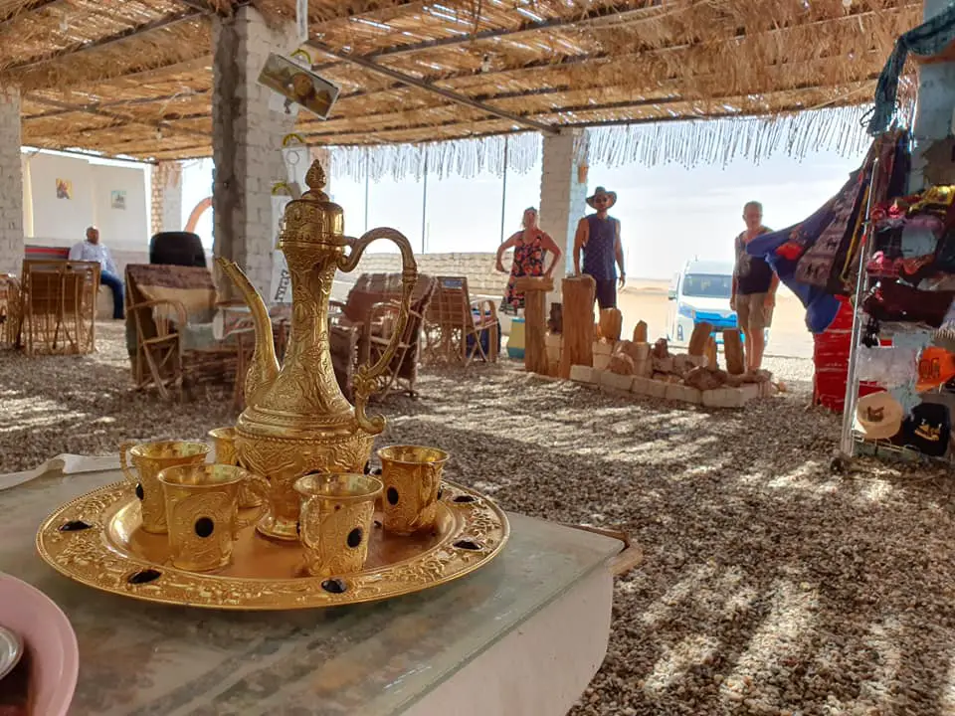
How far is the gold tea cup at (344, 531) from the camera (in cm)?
79.7
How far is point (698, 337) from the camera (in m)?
5.88
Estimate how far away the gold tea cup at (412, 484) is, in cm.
97.2
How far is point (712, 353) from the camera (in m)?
5.63
